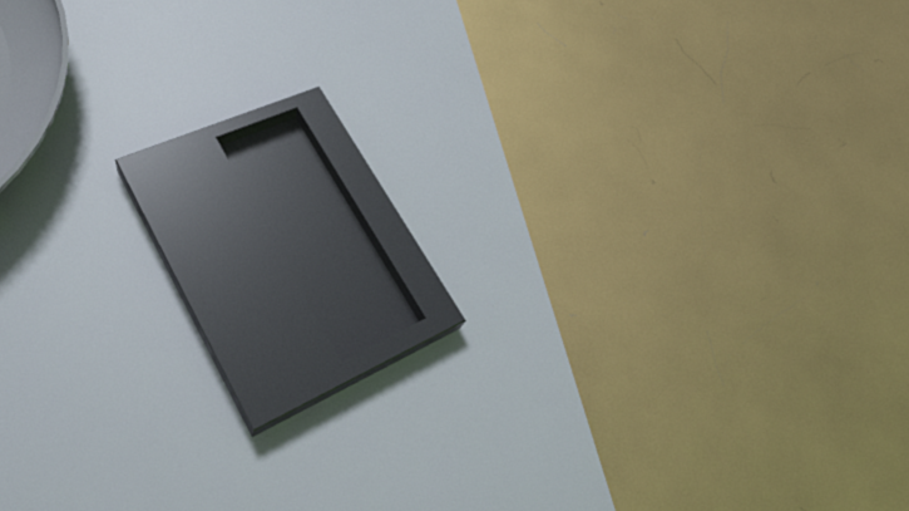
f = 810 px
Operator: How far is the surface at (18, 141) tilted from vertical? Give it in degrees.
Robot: 60
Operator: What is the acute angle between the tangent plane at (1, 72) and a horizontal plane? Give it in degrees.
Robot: 0
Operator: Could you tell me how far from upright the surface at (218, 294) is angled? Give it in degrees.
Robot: 90
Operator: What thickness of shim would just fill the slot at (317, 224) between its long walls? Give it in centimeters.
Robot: 3.3
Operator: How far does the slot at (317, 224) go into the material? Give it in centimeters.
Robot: 0.7
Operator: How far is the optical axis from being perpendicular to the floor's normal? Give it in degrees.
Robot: 60
